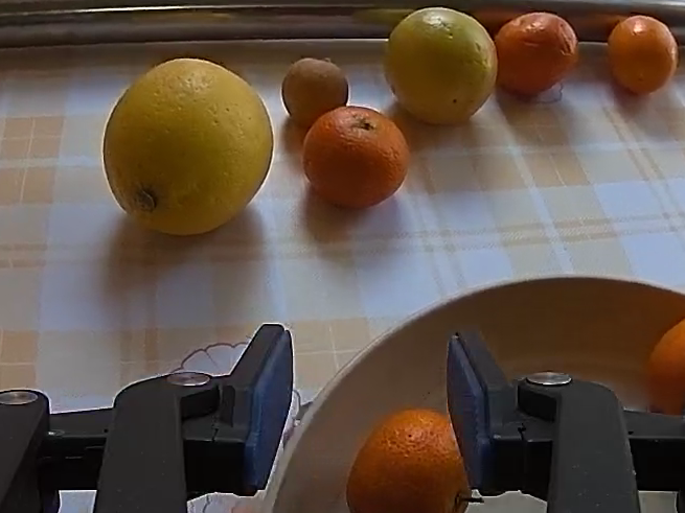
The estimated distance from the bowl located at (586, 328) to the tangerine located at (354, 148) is 0.10 metres.
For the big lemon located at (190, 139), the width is 0.06 metres.
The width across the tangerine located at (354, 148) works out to 0.04 metres.
